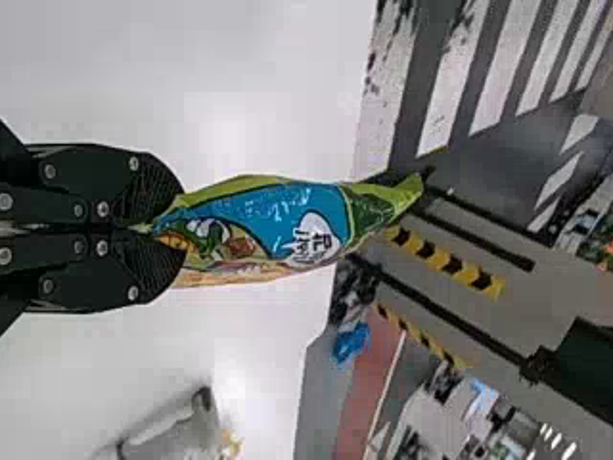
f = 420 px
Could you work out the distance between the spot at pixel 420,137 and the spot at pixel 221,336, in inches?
Just about 84.8 in.

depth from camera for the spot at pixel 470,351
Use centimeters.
The spot at pixel 470,351 sits about 259.0 cm away.

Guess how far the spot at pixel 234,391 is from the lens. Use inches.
31.3 in or so.

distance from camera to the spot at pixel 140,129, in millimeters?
That's 426 mm.

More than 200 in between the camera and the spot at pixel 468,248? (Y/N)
N

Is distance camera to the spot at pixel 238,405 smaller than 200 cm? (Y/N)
Y

